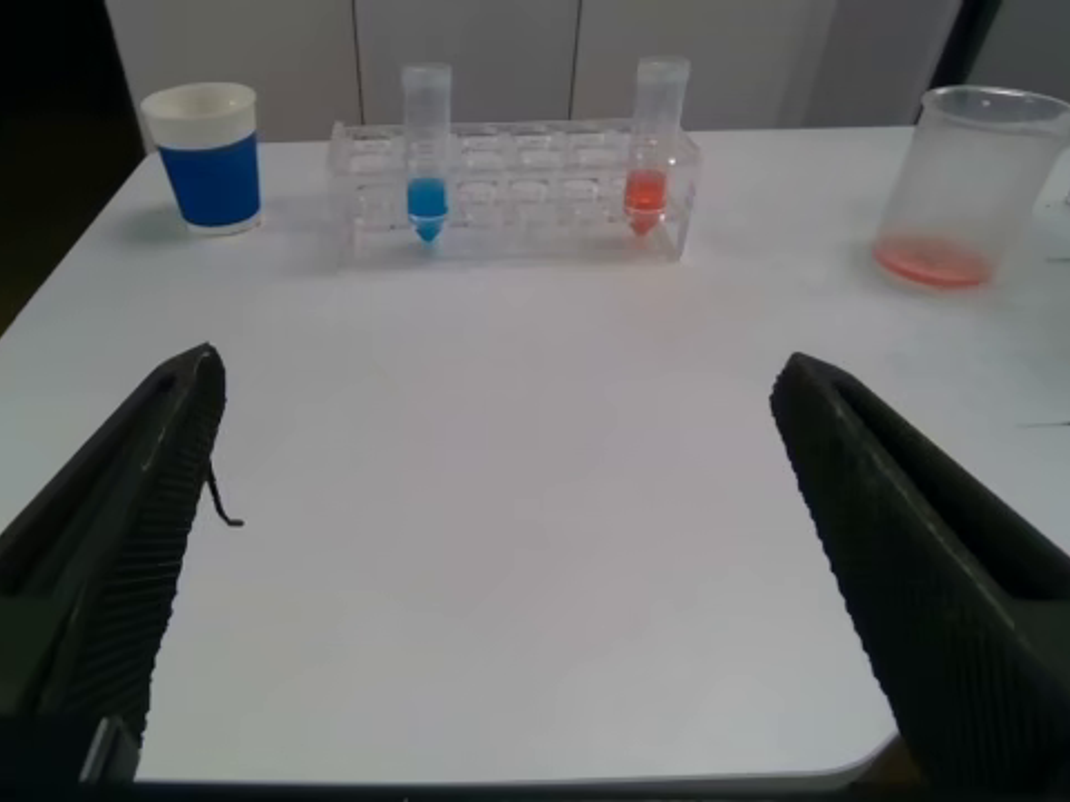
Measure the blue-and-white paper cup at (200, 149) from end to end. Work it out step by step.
Real size ≈ 10.6 cm
Edges: (197, 85), (204, 232)
Size in pixels = √((204 − 197)² + (232 − 85)²) = 147 px
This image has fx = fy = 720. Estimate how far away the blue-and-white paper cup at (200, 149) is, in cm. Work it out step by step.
Distance from the camera = focal length × real size ÷ size in pixels = 720 × 10.6 ÷ 147 = 51.9 cm
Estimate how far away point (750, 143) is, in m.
0.65
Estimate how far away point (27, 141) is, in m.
2.84
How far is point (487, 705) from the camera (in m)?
0.26
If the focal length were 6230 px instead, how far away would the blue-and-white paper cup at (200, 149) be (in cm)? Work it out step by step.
Distance from the camera = focal length × real size ÷ size in pixels = 6230 × 10.6 ÷ 147 = 449.2 cm
